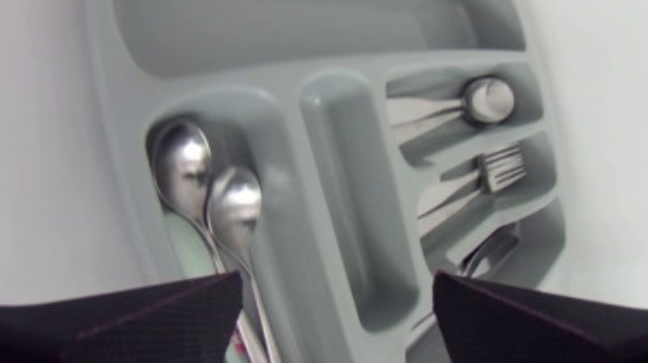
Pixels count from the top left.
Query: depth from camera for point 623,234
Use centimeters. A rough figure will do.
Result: 54 cm
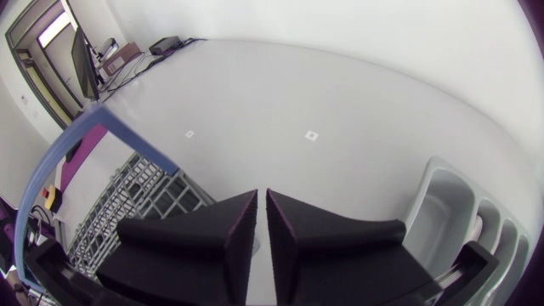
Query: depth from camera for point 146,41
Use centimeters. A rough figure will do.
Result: 132 cm
